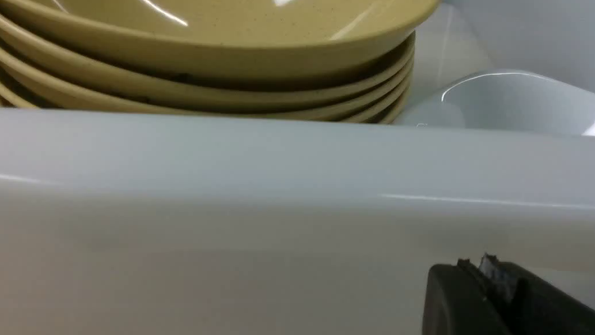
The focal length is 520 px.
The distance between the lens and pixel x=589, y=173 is 0.111 m.
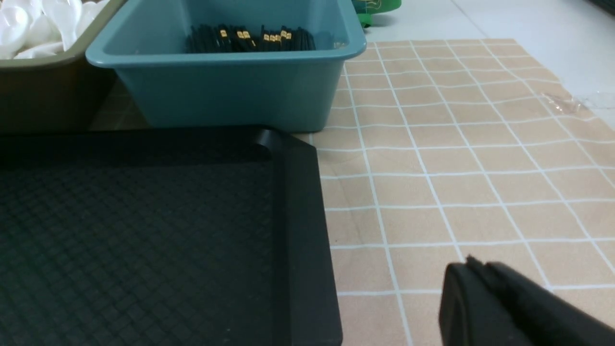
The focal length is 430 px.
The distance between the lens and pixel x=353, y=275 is 0.296 m.
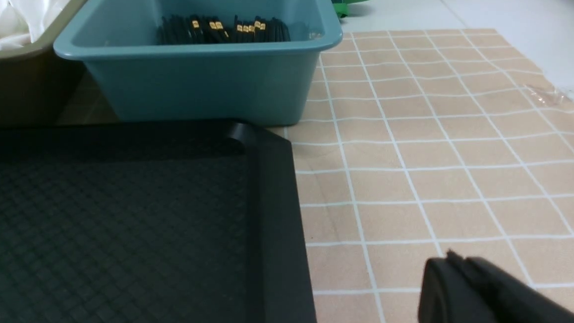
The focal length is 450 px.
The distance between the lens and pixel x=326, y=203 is 0.348 m.
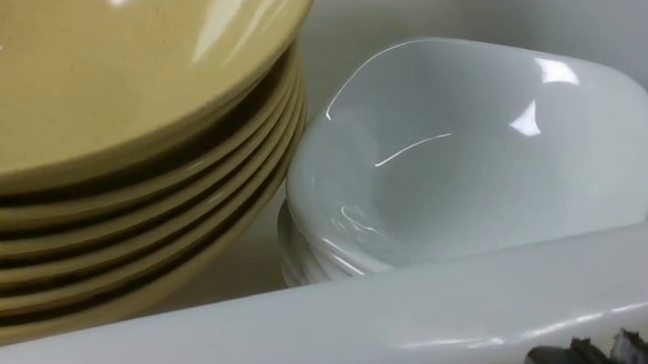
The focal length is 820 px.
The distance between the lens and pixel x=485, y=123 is 0.336 m.
